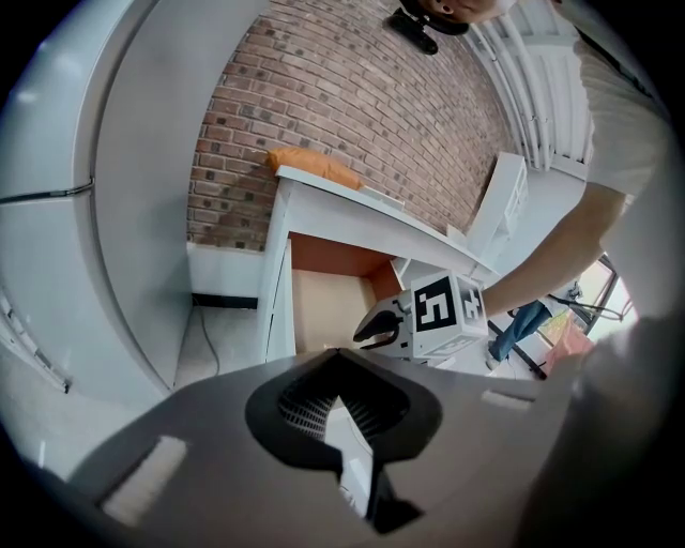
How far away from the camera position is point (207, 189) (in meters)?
0.534

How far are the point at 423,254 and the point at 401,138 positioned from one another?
0.797 meters

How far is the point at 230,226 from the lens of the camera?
0.662m

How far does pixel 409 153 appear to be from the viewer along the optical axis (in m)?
0.815

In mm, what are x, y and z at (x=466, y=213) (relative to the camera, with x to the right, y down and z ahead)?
(1293, -600, 1379)

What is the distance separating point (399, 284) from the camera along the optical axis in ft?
1.334

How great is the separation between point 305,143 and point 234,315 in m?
0.939

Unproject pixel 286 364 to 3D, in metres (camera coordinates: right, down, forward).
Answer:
(-0.032, 0.055, 0.085)

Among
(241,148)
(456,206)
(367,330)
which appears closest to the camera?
(367,330)

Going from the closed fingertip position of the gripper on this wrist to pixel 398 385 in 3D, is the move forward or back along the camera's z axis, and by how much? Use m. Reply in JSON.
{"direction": "back", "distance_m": 0.048}

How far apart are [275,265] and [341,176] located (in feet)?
1.606

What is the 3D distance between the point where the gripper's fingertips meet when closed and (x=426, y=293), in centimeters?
11.8

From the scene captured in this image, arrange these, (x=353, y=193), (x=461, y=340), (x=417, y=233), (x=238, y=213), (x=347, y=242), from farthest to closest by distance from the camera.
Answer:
1. (x=238, y=213)
2. (x=417, y=233)
3. (x=347, y=242)
4. (x=353, y=193)
5. (x=461, y=340)

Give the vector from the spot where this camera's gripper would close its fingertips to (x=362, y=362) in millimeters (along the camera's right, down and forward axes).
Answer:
(5, 1, -22)

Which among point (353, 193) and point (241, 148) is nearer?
point (353, 193)

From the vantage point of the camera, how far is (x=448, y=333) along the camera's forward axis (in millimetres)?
134

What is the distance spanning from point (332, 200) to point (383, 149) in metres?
0.787

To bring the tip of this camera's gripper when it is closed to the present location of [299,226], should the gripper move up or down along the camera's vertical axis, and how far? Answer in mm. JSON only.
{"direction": "up", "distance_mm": 129}

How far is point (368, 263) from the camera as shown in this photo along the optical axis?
1.459ft

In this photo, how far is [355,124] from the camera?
62.8 cm

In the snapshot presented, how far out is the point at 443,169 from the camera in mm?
979

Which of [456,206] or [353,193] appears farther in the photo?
[456,206]

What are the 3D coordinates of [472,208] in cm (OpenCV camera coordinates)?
(140.8, -67.9, 138.9)

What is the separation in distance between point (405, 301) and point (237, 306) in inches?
37.11

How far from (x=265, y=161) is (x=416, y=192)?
3.100 ft

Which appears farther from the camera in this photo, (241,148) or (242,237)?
(242,237)

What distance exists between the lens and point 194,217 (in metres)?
0.564
